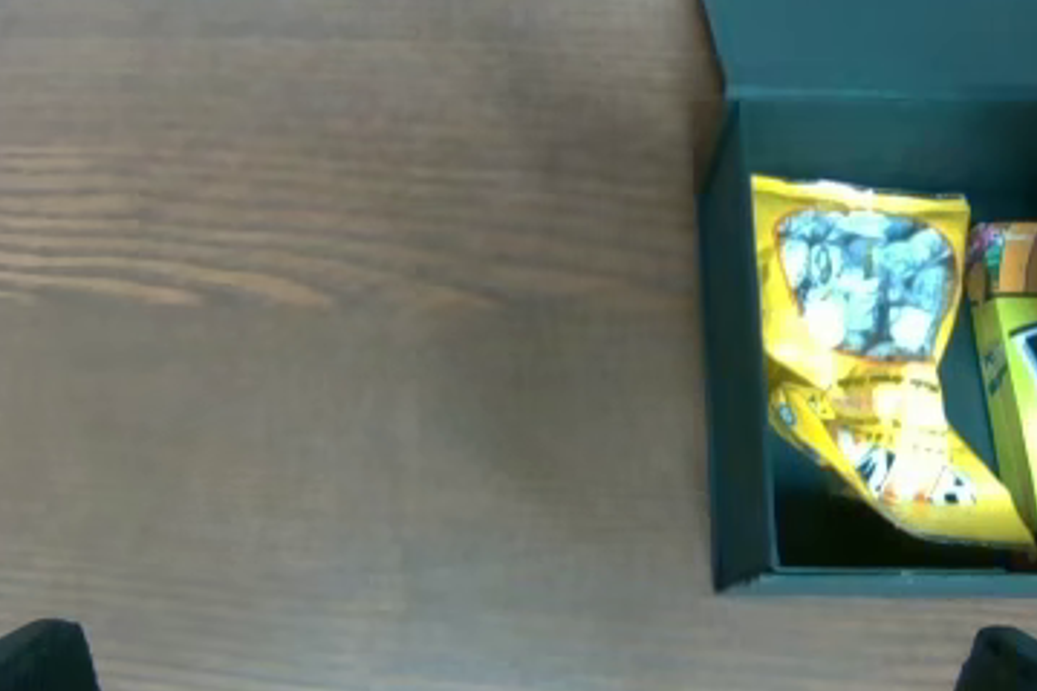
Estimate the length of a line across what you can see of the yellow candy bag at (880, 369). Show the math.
Real span: about 14.5 cm
Edges: (845, 186), (912, 533)
Span in the image = sqrt((912 - 845)^2 + (533 - 186)^2) = 353 px
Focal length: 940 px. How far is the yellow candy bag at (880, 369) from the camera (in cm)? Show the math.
Distance from the camera = focal length * real span / span in the image = 940 * 14.5 / 353 = 38.6 cm
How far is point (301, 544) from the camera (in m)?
0.387
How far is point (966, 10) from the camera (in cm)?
40.3
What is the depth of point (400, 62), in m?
0.460
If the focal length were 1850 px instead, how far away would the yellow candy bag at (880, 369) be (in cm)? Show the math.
Distance from the camera = focal length * real span / span in the image = 1850 * 14.5 / 353 = 76.0 cm
